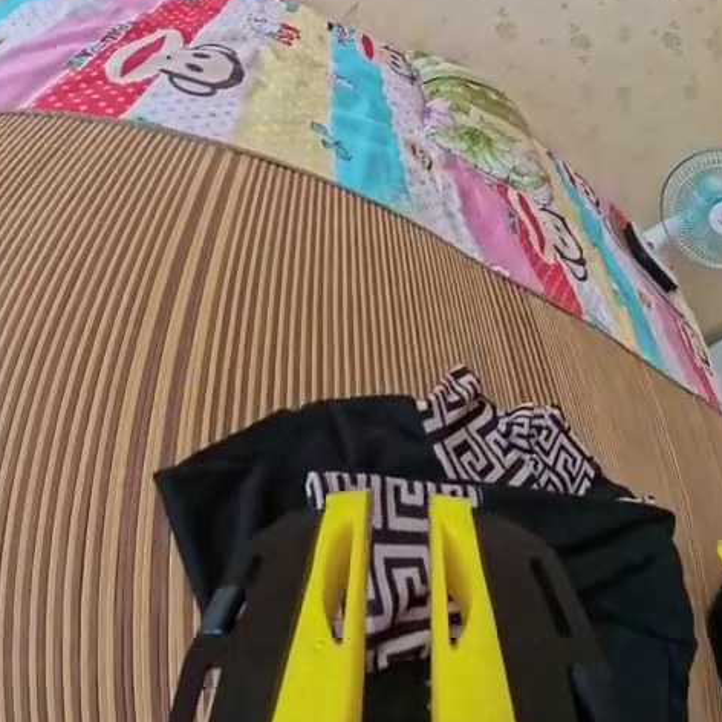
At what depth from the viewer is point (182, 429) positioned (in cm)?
22.5

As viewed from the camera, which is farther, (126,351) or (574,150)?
(574,150)

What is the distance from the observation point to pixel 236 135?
41.7 centimetres

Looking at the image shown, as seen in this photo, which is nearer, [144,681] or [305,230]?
[144,681]

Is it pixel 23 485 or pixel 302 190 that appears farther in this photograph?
pixel 302 190

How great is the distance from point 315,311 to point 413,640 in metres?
0.234

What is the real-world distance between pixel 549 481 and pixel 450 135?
667mm

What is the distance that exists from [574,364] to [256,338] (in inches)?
15.95

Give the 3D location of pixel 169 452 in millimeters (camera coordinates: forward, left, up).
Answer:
(214, 102, -42)

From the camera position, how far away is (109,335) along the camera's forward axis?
0.237 metres

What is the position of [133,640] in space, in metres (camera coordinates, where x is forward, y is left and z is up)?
(0.152, 0.108, -0.115)

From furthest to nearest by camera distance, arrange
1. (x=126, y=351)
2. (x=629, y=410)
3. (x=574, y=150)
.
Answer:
1. (x=574, y=150)
2. (x=629, y=410)
3. (x=126, y=351)

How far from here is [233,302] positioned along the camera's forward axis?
295 millimetres

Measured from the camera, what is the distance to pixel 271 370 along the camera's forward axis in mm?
277

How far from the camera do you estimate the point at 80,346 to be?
22.4 cm

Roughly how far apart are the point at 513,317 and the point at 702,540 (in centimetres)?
45.2

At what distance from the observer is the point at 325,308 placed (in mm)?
335

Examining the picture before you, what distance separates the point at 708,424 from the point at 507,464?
76.1 cm

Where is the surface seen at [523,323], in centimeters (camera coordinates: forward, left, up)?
(49.9, -18.9, 5.1)

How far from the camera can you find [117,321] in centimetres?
24.4

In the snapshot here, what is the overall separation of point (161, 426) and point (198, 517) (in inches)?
2.21

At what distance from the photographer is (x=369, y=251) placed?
1.333 ft

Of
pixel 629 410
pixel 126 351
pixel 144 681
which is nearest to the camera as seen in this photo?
pixel 144 681
